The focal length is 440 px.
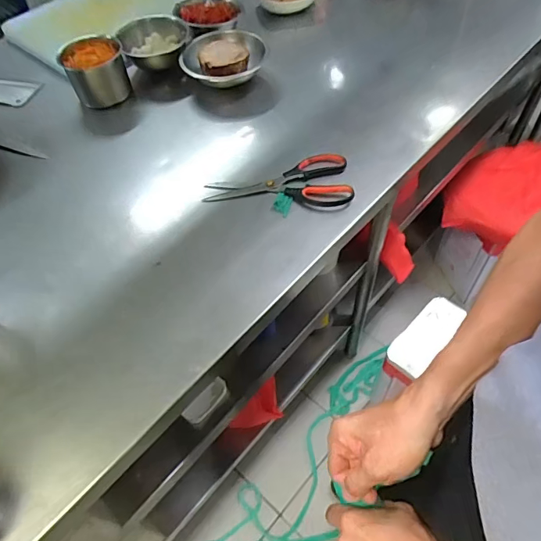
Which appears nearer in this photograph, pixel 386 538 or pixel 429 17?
pixel 386 538

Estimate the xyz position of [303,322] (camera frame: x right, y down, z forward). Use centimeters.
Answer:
(7.0, 11.0, 91.8)

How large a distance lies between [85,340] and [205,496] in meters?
0.64

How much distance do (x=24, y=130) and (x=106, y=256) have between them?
1.270 ft

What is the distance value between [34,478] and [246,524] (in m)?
0.84

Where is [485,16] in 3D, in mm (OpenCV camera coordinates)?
(634, -746, 1282)

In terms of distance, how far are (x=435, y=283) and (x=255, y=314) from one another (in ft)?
3.51

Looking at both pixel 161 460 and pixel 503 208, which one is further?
pixel 503 208

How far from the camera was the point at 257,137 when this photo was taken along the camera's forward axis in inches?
30.73

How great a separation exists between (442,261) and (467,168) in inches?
12.96

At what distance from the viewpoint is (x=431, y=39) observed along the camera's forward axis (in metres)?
1.30

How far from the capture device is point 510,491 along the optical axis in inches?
10.92

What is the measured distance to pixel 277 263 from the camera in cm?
64.7

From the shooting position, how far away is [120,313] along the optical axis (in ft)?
2.00

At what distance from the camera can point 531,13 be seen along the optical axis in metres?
1.32

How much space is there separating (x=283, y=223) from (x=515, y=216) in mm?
872

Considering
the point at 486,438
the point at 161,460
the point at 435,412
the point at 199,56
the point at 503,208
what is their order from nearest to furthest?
the point at 486,438
the point at 435,412
the point at 161,460
the point at 199,56
the point at 503,208

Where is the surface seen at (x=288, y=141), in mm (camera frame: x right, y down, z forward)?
(32, -235, 792)

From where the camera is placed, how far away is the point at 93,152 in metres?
0.80

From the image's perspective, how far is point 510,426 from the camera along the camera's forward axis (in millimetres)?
291

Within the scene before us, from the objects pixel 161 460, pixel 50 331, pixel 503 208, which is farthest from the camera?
pixel 503 208

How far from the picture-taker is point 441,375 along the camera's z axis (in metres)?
0.38

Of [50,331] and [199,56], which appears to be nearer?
[50,331]
